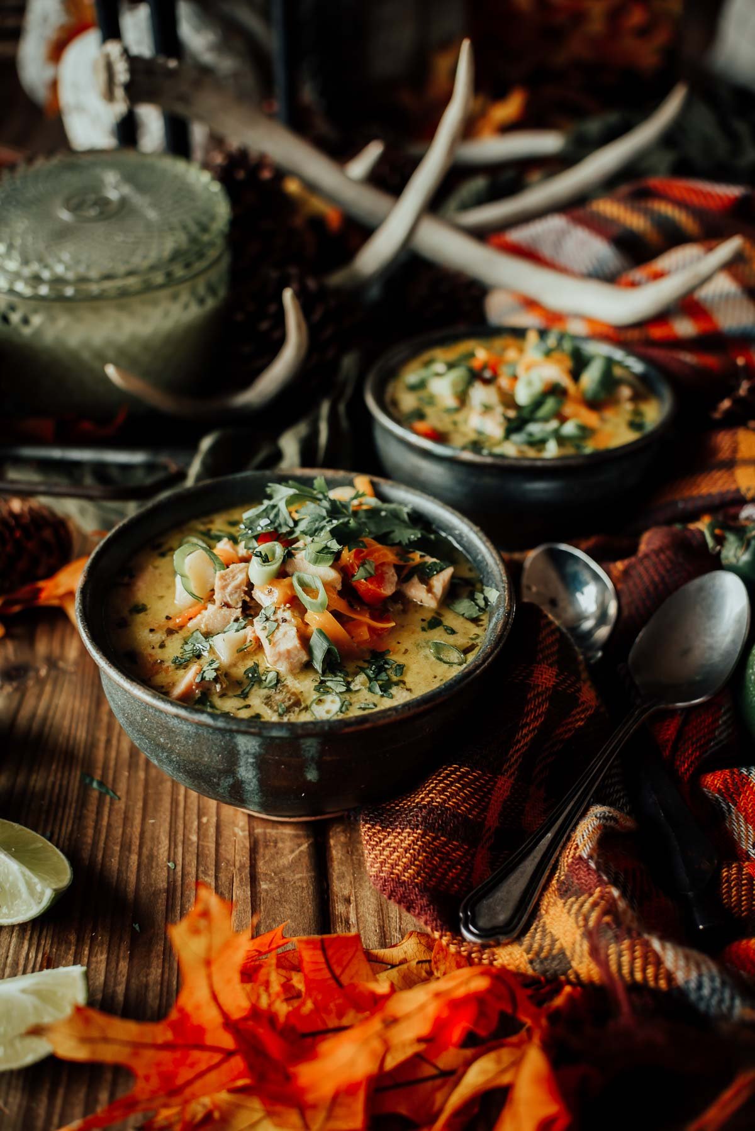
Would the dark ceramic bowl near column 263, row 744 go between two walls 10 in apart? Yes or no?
yes

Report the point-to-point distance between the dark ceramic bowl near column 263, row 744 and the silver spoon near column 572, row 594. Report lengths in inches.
7.0 in

